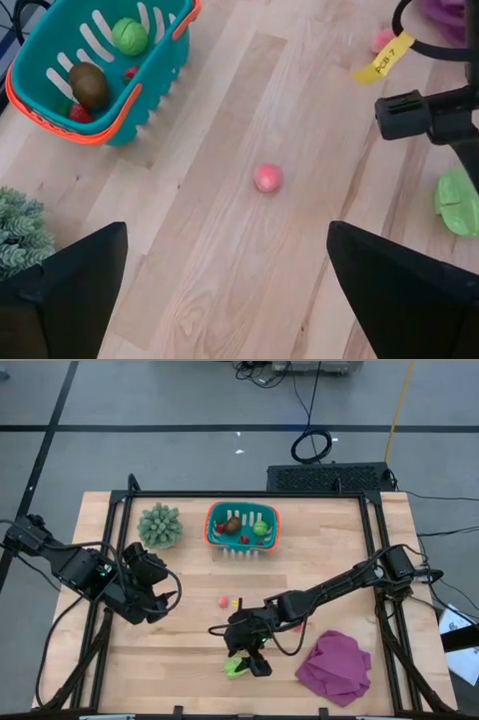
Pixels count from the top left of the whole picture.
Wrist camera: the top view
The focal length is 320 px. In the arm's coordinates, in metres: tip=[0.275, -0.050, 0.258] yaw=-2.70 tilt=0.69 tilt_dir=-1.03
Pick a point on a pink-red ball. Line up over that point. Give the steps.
Pink-red ball: pixel (267, 178)
Where the gripper would land: (231, 277)
Error right in the image: about 0.045 m
Error up in the image: about 0.107 m
Image right, in the arm's axes = (cos(yaw), sin(yaw)) = (cos(-2.70), sin(-2.70)) = (-0.904, -0.427)
Image up, in the arm's axes = (-sin(yaw), cos(yaw)) = (0.427, -0.904)
Move = error right * image right + error up * image up = 0.045 * (-0.904, -0.427) + 0.107 * (0.427, -0.904) = (0.005, -0.116) m
New position = tip + move = (0.275, -0.050) + (0.005, -0.116) = (0.280, -0.166) m
Distance to move = sqrt(0.005^2 + (-0.116)^2) = 0.116 m
Lined up to begin with (within 0.02 m)? 0.116 >= 0.02, so no
